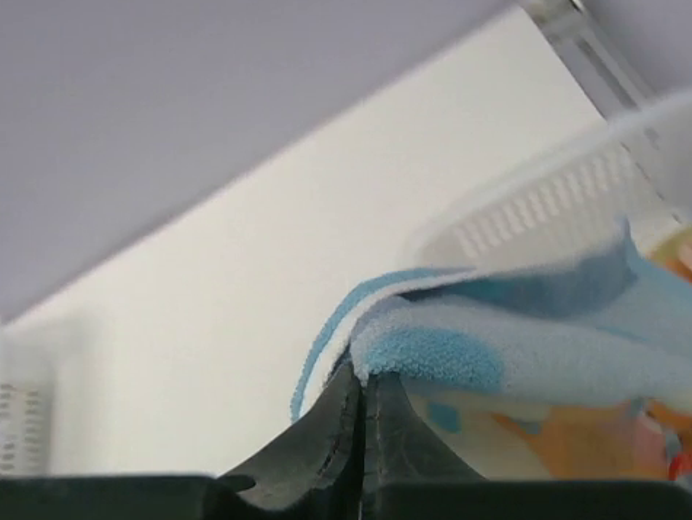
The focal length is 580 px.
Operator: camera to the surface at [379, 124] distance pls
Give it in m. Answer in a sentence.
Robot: The estimated depth of the surface at [379, 124] from the camera is 0.627m.
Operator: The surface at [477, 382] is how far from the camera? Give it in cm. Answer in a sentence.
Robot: Seen from the camera, the surface at [477, 382] lies at a depth of 14.4cm.
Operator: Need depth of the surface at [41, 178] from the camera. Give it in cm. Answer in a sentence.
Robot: From the viewpoint of this photo, the surface at [41, 178] is 60.2cm away.
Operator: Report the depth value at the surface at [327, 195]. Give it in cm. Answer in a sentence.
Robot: The camera is separated from the surface at [327, 195] by 62.3cm.
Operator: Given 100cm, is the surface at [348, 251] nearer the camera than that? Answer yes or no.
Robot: yes
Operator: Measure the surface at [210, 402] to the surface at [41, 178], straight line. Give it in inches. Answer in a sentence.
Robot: The distance from the surface at [210, 402] to the surface at [41, 178] is 11.1in.
